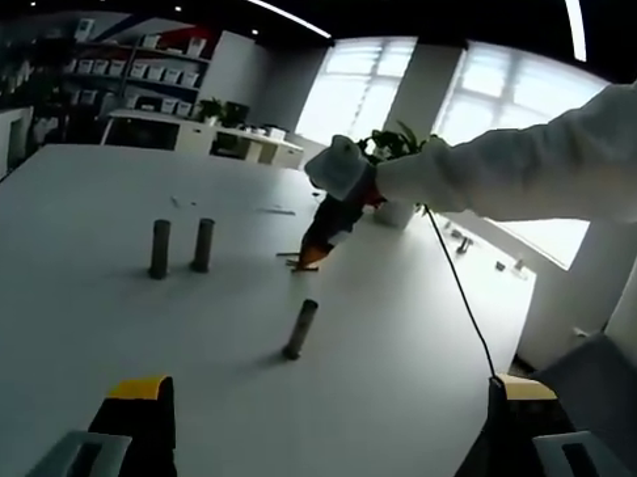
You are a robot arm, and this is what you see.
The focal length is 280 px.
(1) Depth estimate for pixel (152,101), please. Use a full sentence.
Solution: From the look of it, pixel (152,101) is 407.7cm from the camera.
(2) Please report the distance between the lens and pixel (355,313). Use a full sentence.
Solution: The camera sees pixel (355,313) at a depth of 36.4cm.
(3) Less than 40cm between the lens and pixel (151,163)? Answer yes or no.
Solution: no
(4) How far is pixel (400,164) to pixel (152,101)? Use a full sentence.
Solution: Going straight from pixel (400,164) to pixel (152,101) covers 552.2cm.
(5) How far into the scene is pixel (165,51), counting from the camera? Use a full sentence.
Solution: Pixel (165,51) has a depth from the camera of 369.6cm.
